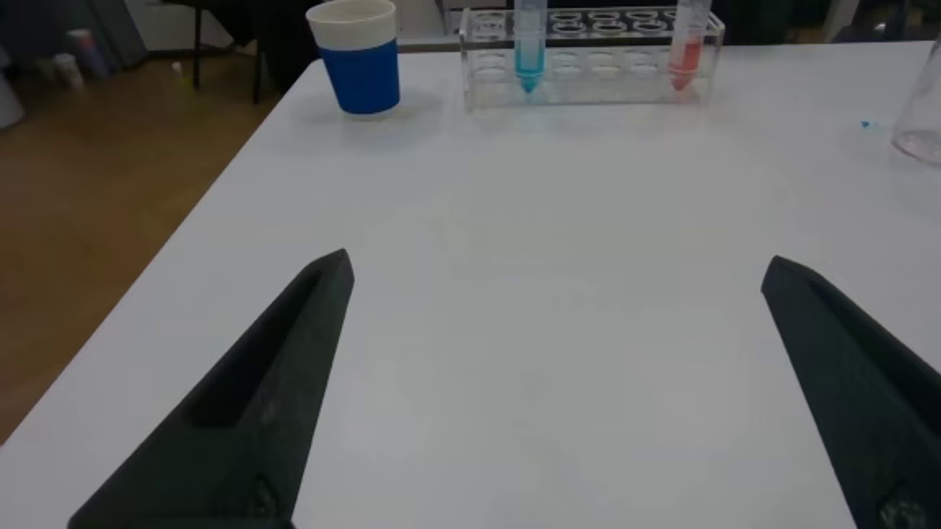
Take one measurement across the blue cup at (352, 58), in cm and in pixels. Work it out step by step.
Physical span ≈ 6.2 cm
Edges: (324, 60), (396, 55)
Apparent span = √((396 − 324)² + (60 − 55)²) = 72 px
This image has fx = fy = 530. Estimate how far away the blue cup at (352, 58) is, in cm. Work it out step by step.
Distance = focal length × physical span / apparent span = 530 × 6.2 / 72 = 45.6 cm
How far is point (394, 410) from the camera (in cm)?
26.3
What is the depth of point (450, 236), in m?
0.364
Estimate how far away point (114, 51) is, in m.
2.573
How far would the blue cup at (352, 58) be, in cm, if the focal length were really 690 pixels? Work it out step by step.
Distance = focal length × physical span / apparent span = 690 × 6.2 / 72 = 59.4 cm
